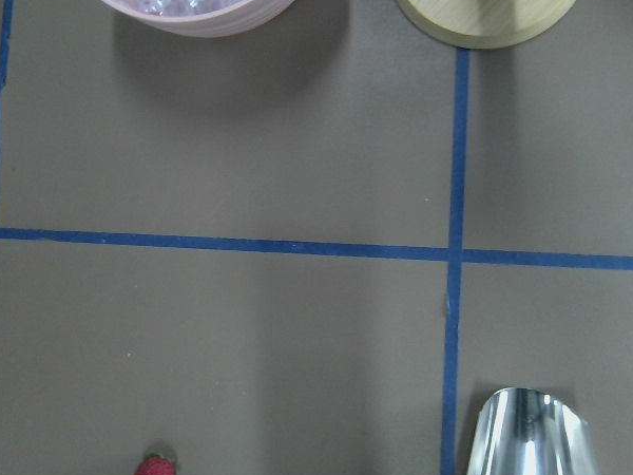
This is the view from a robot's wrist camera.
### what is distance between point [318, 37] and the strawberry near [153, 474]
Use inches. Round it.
14

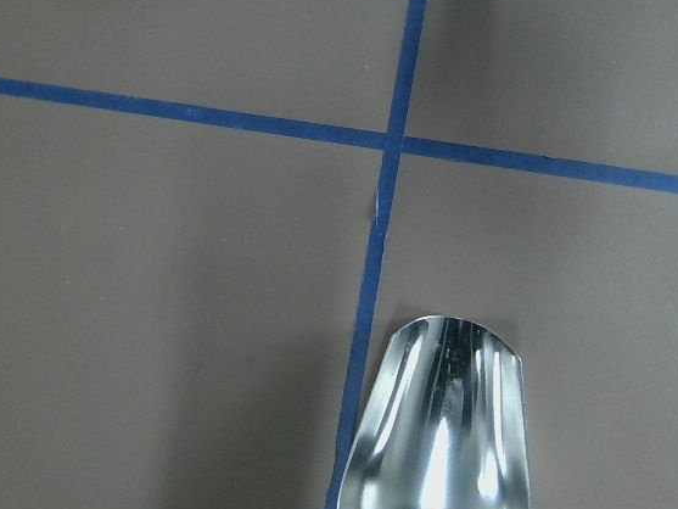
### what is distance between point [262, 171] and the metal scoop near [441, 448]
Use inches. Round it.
7

